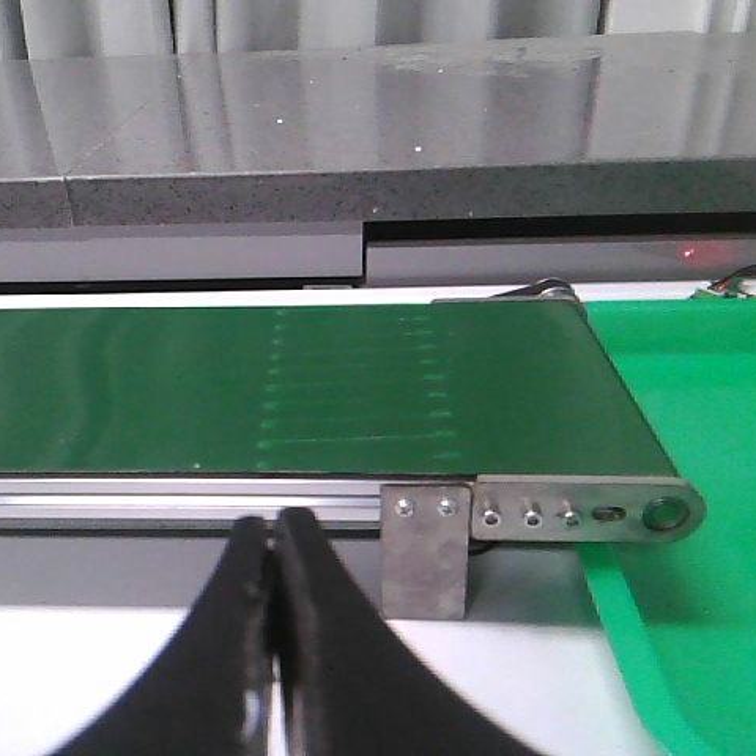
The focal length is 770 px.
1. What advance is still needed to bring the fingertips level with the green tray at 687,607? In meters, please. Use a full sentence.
The fingertips would come level with the green tray at 687,607 after a forward move of 0.163 meters.
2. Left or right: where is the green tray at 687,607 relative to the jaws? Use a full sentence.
With respect to the fingers, the green tray at 687,607 is located on the right.
